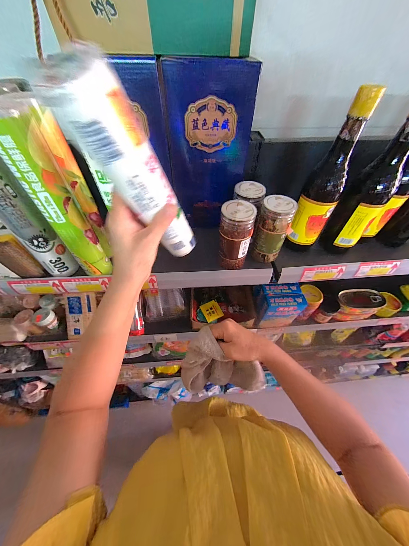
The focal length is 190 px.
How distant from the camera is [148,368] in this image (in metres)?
1.020

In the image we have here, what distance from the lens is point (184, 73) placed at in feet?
0.910

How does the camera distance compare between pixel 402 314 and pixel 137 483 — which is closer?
pixel 137 483

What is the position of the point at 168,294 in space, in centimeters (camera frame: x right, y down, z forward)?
(-11.4, 6.8, 60.1)

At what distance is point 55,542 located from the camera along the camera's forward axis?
0.142m

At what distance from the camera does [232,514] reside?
0.548 ft

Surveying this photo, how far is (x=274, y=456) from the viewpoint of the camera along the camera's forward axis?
0.214m

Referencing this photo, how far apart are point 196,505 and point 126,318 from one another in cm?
20.1

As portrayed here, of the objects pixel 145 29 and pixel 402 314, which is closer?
pixel 145 29

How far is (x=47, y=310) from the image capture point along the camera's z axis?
0.562 metres

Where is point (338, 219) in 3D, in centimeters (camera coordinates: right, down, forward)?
(27.1, -10.7, 38.4)

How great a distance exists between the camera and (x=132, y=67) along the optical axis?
25.9 centimetres

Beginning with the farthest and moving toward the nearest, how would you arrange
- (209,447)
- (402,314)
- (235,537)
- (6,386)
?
1. (6,386)
2. (402,314)
3. (209,447)
4. (235,537)

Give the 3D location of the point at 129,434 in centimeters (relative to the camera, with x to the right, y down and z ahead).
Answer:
(-42.6, 92.4, 108.9)

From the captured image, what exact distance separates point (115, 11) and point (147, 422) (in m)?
1.558

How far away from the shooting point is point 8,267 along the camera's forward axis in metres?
0.332

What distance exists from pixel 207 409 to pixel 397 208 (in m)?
0.559

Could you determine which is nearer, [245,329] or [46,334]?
[245,329]

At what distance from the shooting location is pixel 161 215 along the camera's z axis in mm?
234

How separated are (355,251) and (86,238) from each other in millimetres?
545

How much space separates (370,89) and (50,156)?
402 millimetres

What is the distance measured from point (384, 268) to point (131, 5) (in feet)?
1.898

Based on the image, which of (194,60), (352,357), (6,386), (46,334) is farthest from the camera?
(352,357)
